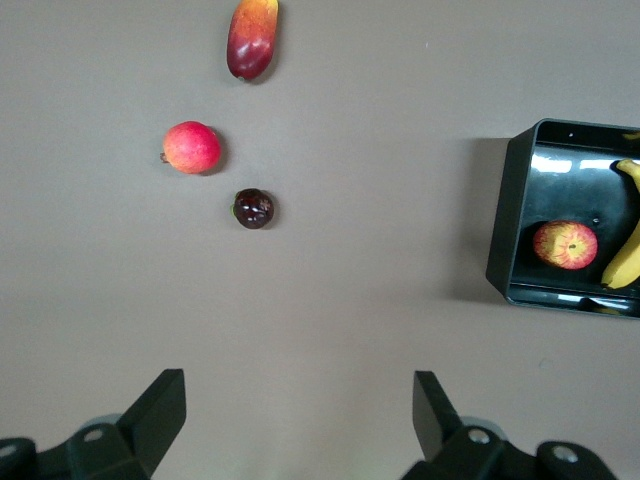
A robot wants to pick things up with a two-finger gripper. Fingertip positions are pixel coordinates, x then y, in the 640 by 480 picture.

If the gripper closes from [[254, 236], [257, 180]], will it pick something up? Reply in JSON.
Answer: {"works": true}

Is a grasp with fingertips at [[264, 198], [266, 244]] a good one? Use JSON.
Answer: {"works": false, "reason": "finger_hits_object"}

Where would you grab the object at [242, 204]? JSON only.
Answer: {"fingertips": [[249, 182], [261, 233]]}

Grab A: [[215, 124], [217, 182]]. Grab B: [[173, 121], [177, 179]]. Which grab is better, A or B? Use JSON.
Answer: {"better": "B", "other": "slips"}

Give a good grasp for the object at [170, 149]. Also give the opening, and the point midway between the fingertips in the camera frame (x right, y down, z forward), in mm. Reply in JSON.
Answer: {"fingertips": [[186, 178], [200, 118]], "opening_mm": 90, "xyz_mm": [-192, -142, 571]}

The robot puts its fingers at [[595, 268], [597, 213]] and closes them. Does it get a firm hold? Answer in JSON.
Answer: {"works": false, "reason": "slips"}

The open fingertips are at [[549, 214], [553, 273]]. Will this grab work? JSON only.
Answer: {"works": true}

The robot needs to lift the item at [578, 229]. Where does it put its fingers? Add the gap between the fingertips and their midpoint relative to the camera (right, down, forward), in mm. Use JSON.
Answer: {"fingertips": [[551, 272], [570, 214]], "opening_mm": 88, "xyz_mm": [344, -1, 557]}

